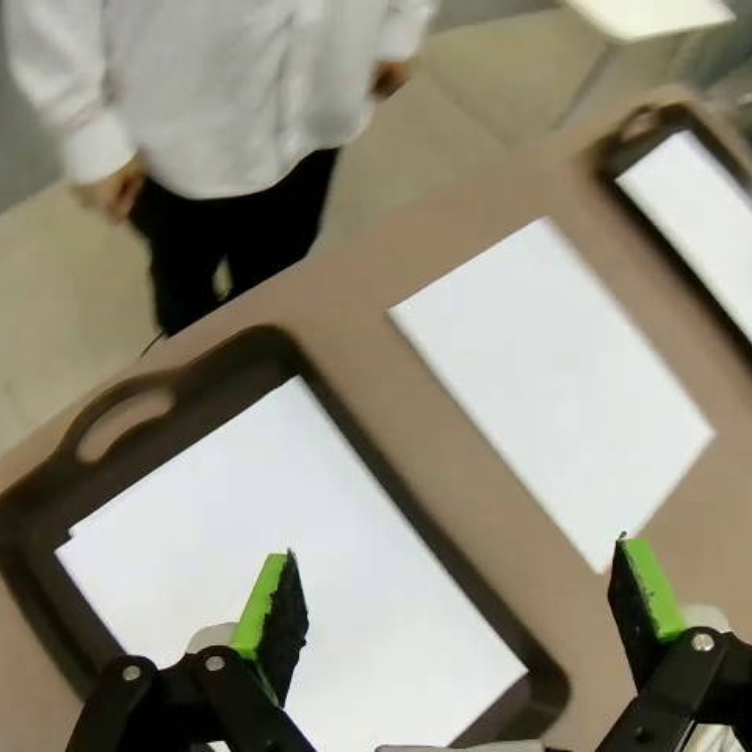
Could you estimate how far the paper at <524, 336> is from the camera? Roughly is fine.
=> 52 cm.
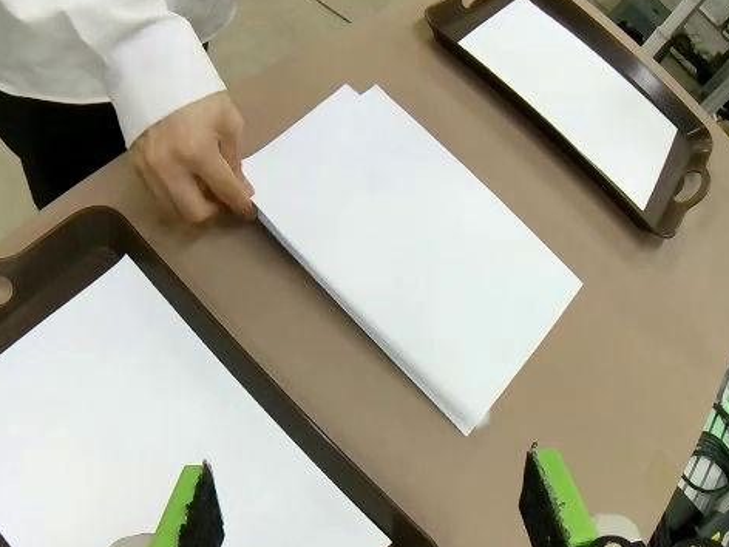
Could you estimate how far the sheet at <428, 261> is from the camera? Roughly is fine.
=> 49 cm.
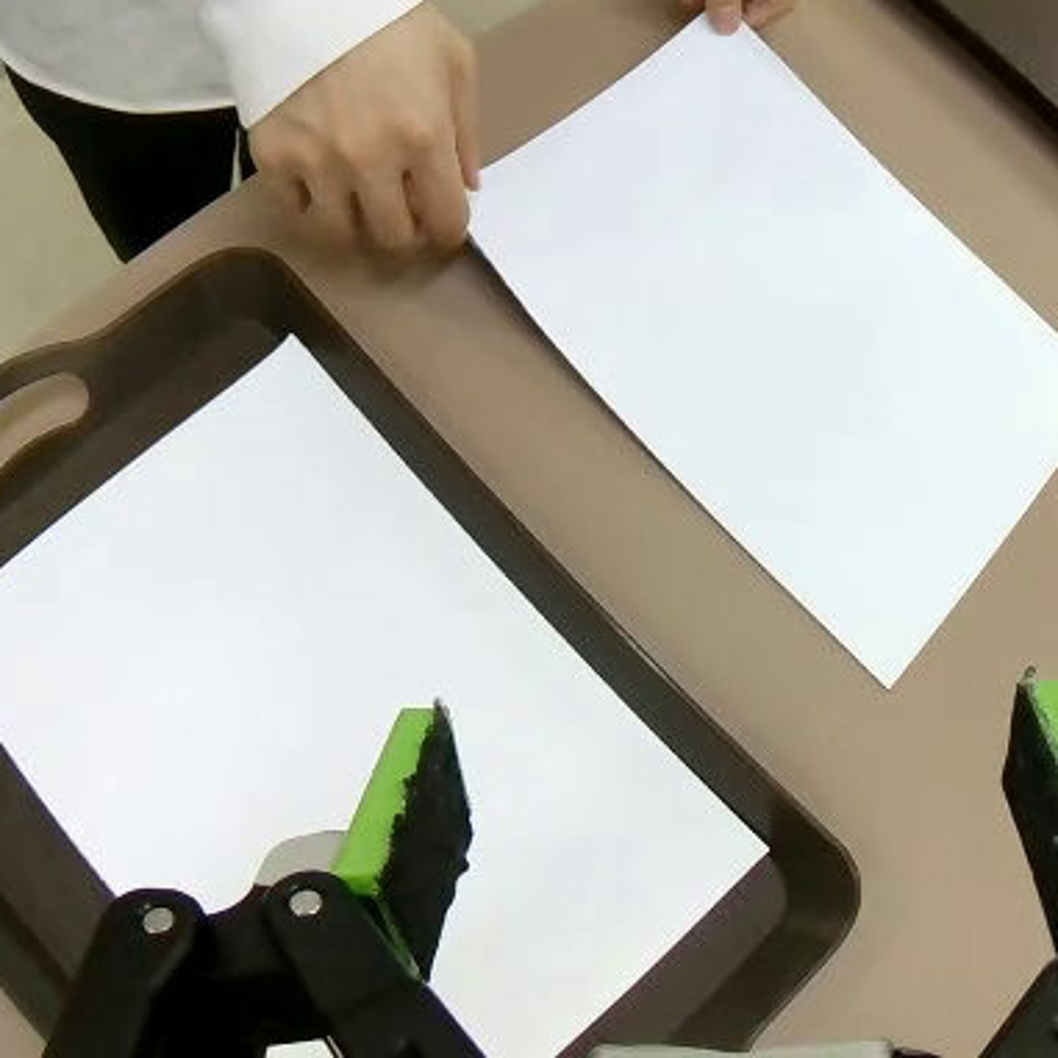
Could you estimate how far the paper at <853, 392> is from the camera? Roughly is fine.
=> 49 cm.
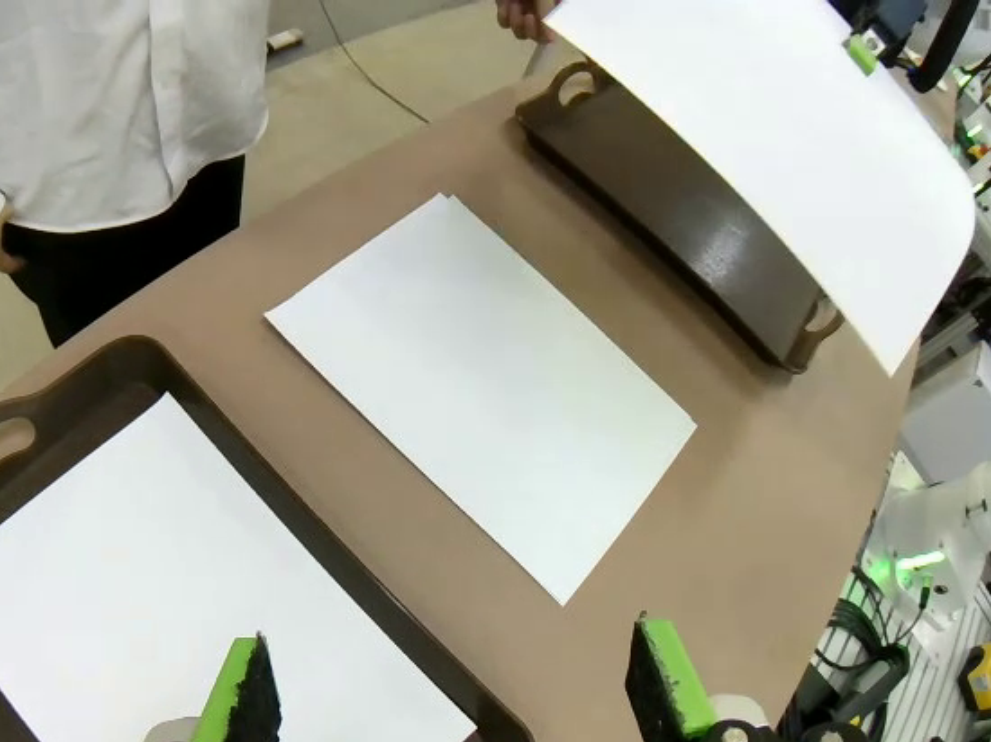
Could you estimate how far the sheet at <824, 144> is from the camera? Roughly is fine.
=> 31 cm.
